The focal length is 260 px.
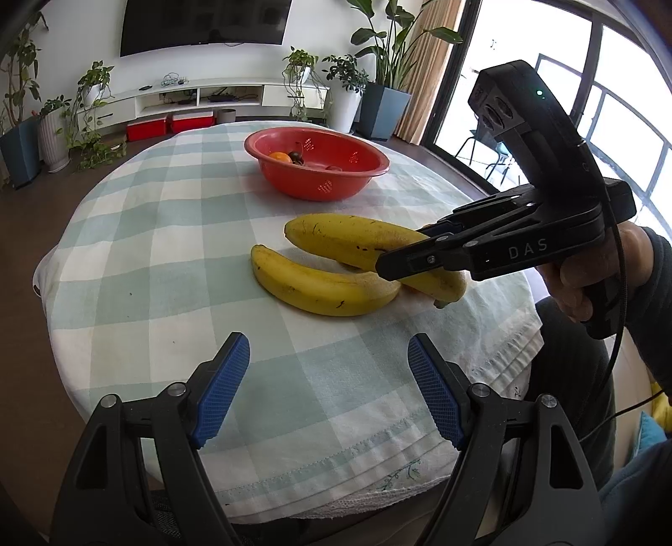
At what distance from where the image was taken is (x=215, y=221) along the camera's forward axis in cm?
25.8

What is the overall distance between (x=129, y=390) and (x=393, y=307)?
22.3 cm

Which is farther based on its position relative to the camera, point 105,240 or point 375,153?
point 375,153

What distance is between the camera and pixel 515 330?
226mm

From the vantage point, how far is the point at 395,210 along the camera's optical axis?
1.145ft

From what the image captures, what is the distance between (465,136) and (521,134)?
293.4 centimetres

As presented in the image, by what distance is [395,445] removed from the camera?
13.4 cm

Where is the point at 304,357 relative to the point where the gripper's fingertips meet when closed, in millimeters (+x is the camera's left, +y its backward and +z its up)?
(16, -45, -28)

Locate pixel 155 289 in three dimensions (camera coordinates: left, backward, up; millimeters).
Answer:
(145, -183, -17)

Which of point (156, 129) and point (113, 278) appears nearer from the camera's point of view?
point (113, 278)

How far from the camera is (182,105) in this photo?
1.478 meters

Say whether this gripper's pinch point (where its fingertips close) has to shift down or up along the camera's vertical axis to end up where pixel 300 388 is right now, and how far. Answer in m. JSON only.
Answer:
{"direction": "down", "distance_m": 0.044}

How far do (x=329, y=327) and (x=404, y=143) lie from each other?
270.5 centimetres

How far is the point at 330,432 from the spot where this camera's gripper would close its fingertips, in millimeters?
66

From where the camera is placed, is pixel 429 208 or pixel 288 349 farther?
pixel 429 208

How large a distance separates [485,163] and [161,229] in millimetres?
2969

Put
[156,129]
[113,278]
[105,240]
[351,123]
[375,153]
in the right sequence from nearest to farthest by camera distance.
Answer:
1. [113,278]
2. [105,240]
3. [375,153]
4. [156,129]
5. [351,123]

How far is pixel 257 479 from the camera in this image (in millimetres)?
107

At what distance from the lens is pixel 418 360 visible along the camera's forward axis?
105 millimetres

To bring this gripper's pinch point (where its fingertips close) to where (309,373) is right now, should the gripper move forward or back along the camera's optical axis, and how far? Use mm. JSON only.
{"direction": "forward", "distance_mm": 37}

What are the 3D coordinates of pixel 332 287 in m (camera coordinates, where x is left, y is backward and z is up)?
(-0.003, -0.192, -0.014)

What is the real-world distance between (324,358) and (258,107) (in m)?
2.413

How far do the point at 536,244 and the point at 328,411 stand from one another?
0.496ft

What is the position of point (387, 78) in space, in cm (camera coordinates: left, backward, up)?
(-51.5, -177.8, 165.8)

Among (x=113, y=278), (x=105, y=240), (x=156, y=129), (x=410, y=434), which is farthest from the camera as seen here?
(x=156, y=129)

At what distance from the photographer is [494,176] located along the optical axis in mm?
2227

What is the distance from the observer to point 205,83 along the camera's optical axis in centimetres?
141.5
